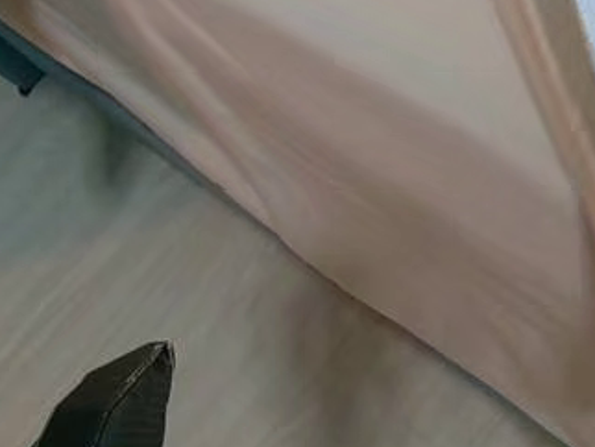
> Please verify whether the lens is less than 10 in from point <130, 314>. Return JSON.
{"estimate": false}
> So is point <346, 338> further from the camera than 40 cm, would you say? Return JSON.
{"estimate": true}
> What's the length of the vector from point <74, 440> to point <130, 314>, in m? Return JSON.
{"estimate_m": 0.712}
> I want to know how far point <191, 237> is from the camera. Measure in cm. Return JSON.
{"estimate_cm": 79.8}
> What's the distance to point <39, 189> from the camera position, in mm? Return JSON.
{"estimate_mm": 868}
